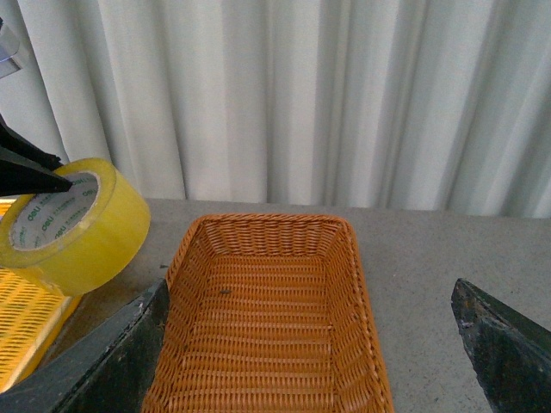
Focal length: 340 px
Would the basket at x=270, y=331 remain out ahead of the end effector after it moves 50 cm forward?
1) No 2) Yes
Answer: 1
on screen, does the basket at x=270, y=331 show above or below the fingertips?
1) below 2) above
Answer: 1
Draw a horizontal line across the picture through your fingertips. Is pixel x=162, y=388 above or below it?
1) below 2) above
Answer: 1
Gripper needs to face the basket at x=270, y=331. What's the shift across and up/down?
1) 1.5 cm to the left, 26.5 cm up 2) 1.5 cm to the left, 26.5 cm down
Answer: 2
